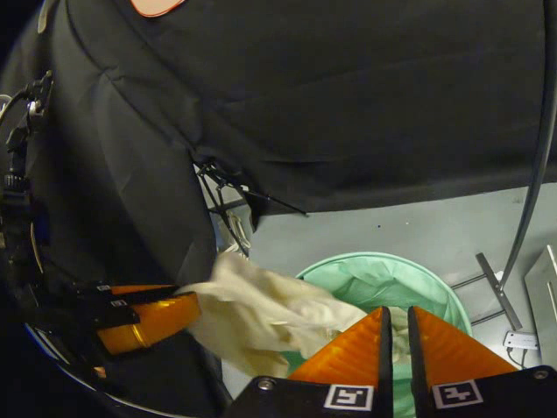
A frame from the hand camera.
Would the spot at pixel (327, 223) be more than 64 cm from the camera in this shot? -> yes
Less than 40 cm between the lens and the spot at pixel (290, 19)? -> no
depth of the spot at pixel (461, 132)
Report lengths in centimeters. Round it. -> The spot at pixel (461, 132) sits about 73 cm away.
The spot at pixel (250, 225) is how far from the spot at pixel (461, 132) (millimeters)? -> Approximately 1090 mm.
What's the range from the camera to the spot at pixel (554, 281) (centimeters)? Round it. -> The depth is 40 cm.
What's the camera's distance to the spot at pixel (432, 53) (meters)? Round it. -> Roughly 0.54 m.
